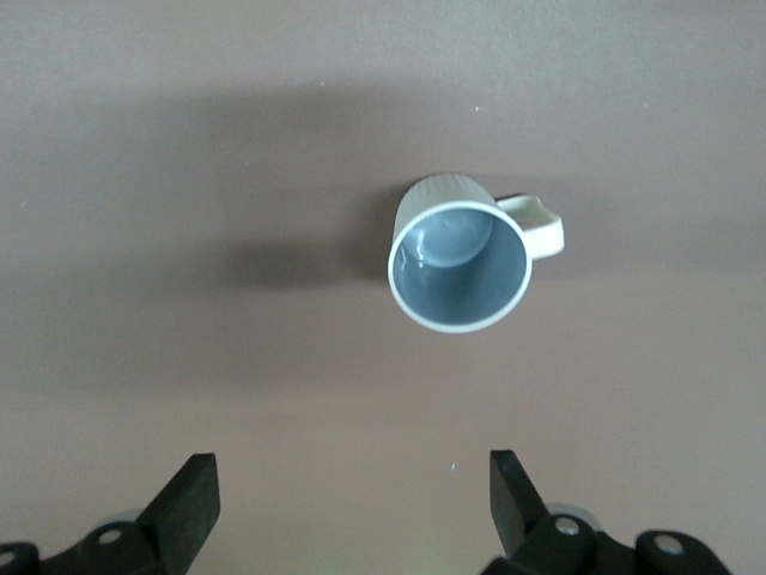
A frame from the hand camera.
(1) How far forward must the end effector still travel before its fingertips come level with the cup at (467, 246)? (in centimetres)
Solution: 20.6
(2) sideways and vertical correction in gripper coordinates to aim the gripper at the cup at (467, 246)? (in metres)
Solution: right 0.076 and up 0.070
